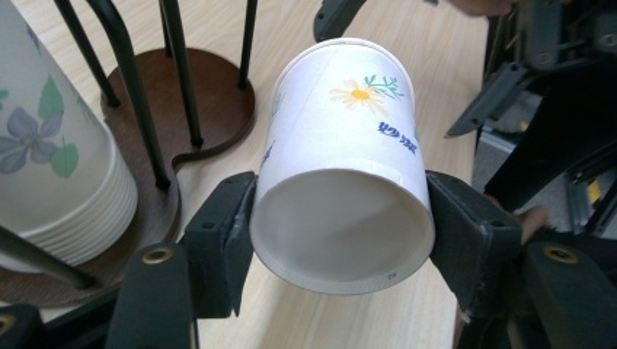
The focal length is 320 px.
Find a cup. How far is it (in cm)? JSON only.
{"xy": [341, 146], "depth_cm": 7.5}
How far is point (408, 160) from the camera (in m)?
0.08
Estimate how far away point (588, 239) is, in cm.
30.0
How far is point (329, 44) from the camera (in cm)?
11.8
